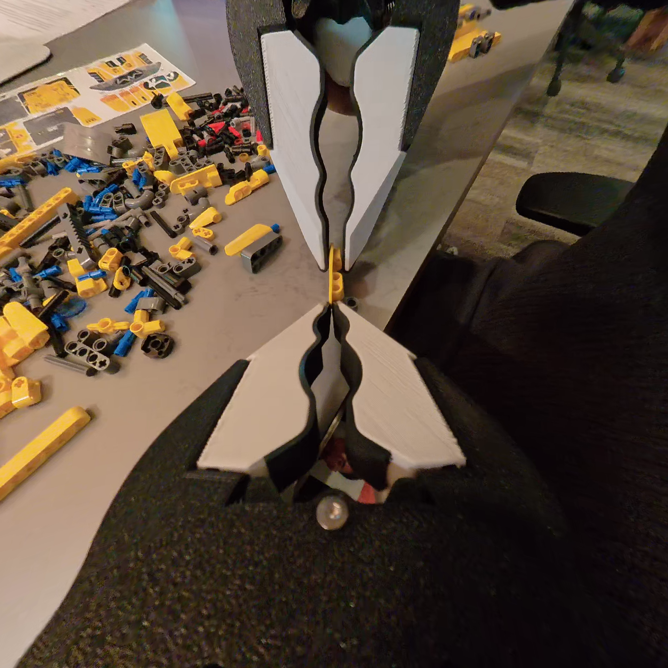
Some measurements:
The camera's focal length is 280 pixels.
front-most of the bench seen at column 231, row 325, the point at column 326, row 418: The point at column 326, row 418
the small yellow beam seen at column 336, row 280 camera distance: 162 mm
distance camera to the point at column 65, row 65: 319 mm
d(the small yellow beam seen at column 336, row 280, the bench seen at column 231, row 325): 68 mm
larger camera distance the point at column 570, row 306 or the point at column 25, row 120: The point at column 25, row 120
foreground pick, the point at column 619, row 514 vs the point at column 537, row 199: The point at column 619, row 514
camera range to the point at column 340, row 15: 118 mm
